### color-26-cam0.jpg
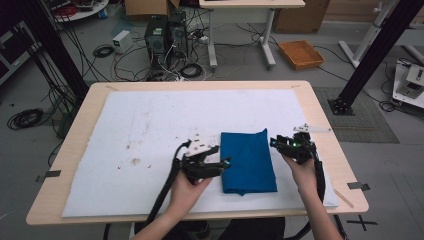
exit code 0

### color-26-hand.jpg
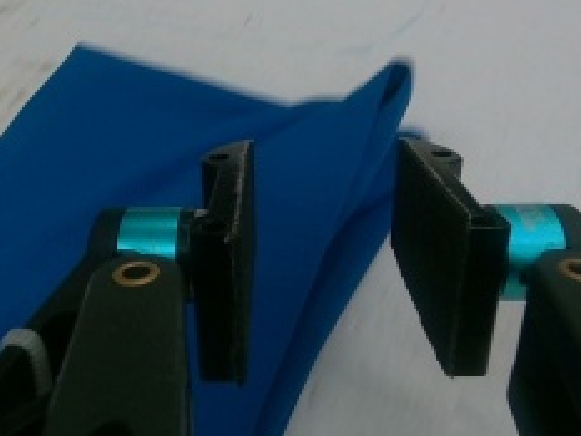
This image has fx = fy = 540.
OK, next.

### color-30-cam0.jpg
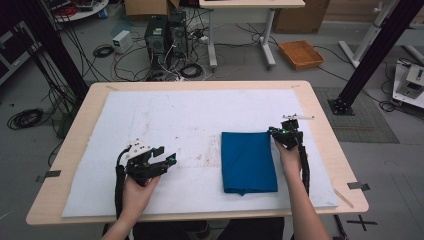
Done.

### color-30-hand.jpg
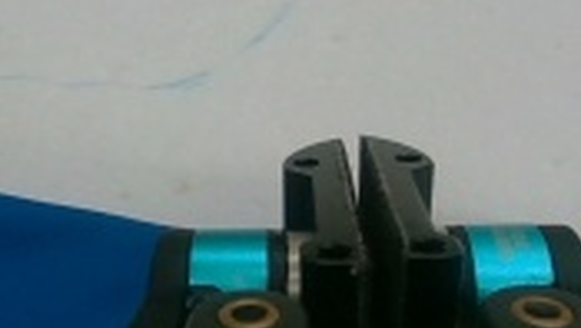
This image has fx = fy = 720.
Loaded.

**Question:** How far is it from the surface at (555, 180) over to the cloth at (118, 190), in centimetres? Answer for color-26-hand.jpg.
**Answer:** 14.9 cm

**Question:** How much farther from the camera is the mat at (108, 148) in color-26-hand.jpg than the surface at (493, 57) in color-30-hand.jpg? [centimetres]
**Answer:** 5.7 cm

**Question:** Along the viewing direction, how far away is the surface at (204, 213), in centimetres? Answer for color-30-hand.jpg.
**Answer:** 14.3 cm

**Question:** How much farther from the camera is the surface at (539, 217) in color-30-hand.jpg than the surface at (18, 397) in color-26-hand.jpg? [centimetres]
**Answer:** 6.7 cm

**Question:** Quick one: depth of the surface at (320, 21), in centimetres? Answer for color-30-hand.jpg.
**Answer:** 16.7 cm

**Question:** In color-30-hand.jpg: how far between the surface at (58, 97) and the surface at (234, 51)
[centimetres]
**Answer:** 4.3 cm

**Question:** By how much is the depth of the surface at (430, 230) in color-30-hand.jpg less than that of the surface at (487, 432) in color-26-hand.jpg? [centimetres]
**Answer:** 5.3 cm

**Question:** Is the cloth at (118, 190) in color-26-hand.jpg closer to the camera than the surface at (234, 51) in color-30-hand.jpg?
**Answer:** no

